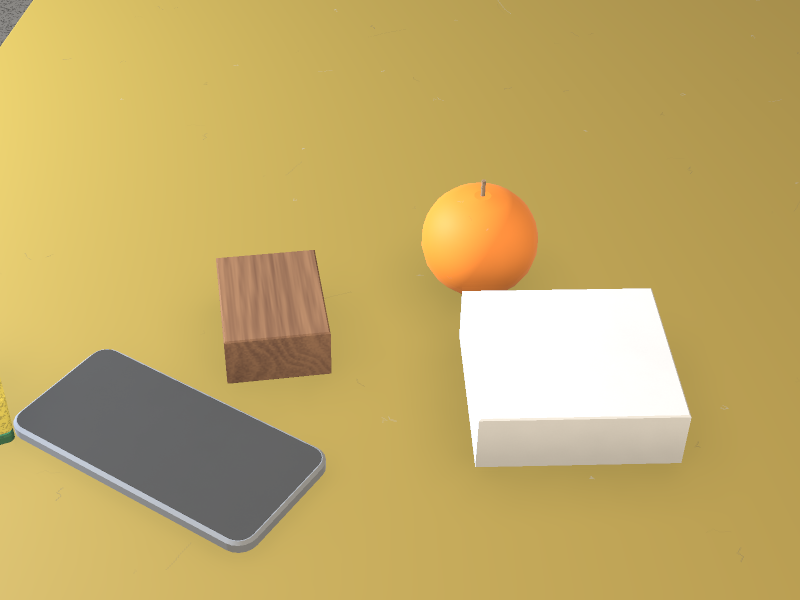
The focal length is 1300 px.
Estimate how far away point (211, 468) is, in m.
0.643
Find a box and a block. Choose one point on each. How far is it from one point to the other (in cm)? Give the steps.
Box: pixel (570, 378), depth ≈ 66.0 cm
Block: pixel (273, 316), depth ≈ 70.0 cm
Difference in the image plane ≈ 15.8 cm
Depth difference = 70.0 - 66.0 = 4.0 cm
Total distance = √(difference in the image plane² + depth difference²) = √(15.8² + 4.0²) = 16.3 cm
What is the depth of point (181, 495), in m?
0.629
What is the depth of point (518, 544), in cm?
61.9
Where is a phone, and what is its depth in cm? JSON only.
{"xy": [172, 448], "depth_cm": 65.3}
